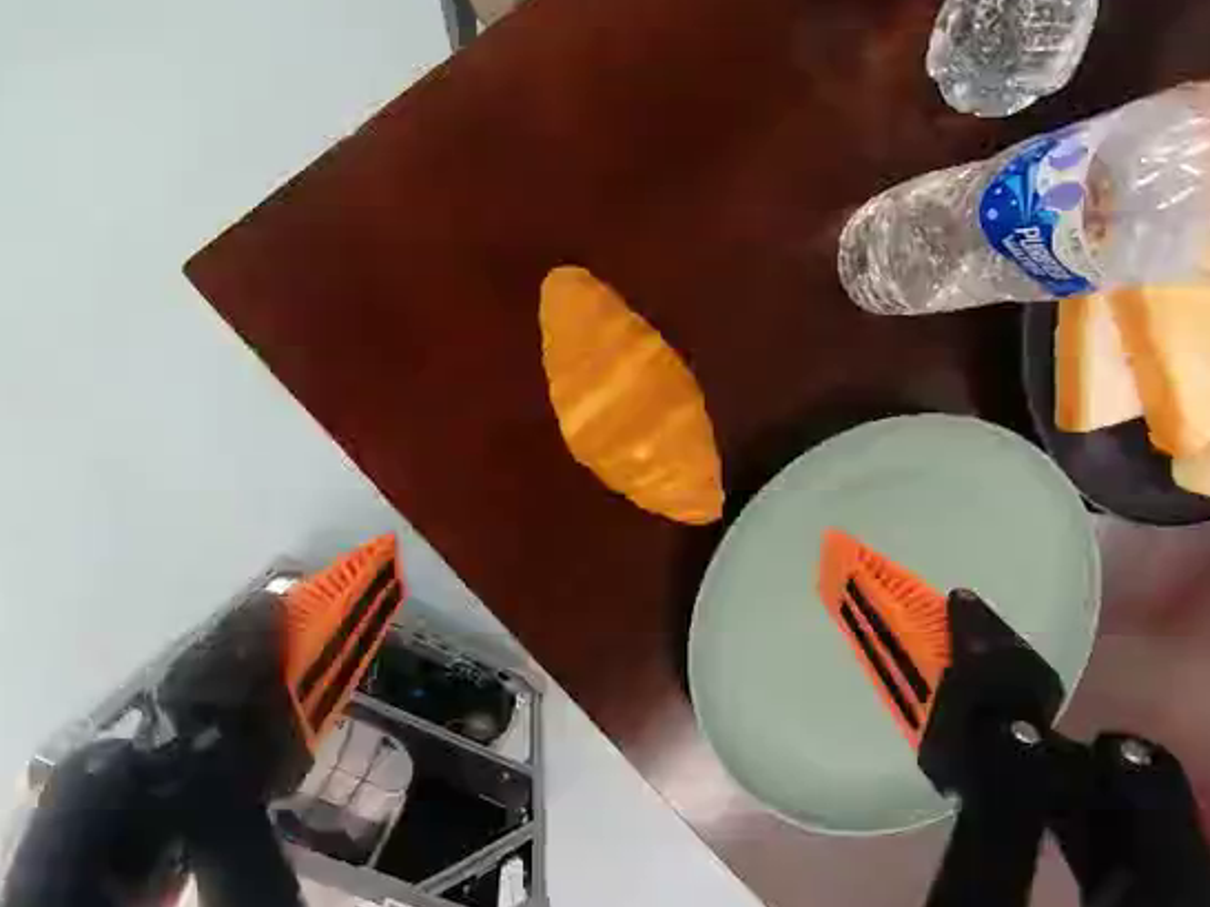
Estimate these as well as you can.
the orange-brown croissant maximum length	126mm
the orange-brown croissant est. width	66mm
the black plate near (1120,471) distance from viewpoint	322mm
distant one of the orange-brown croissant, the round pale green plate near (989,528)	the round pale green plate
